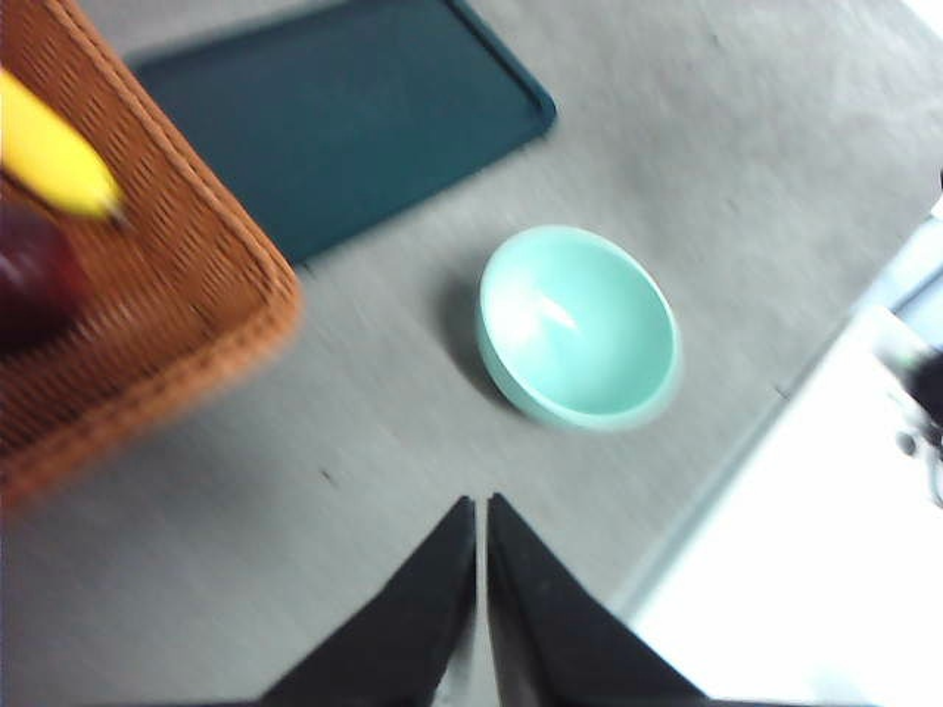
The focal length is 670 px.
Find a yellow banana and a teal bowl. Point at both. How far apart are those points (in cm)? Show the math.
Yellow banana: pixel (47, 155), depth ≈ 31.5 cm
Teal bowl: pixel (578, 330), depth ≈ 43.7 cm
Difference in the image plane ≈ 27.8 cm
Depth difference = 43.7 − 31.5 = 12.2 cm
Distance = √(difference in the image plane² + depth difference²) = √(27.8² + 12.2²) = 30.4 cm
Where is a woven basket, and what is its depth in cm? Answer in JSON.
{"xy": [195, 293], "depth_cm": 34.6}
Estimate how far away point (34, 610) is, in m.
0.283
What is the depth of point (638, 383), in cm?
40.0
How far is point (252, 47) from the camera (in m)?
0.442
